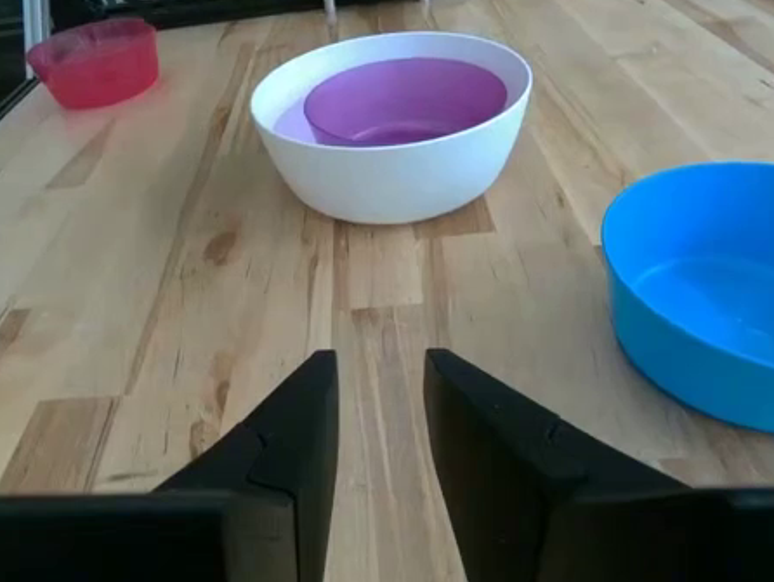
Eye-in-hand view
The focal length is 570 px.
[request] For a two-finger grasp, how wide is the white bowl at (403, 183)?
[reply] roughly 137 millimetres
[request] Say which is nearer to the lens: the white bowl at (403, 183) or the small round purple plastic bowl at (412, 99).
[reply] the white bowl
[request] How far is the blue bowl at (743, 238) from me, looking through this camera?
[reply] roughly 254 millimetres
